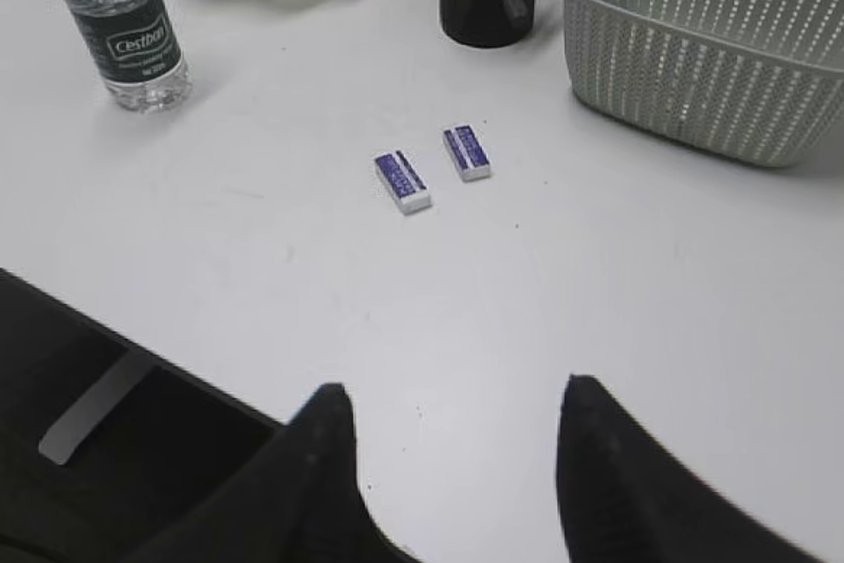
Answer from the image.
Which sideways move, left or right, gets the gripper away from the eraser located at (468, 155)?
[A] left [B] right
[A]

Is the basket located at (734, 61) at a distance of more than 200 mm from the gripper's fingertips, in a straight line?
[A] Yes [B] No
[A]

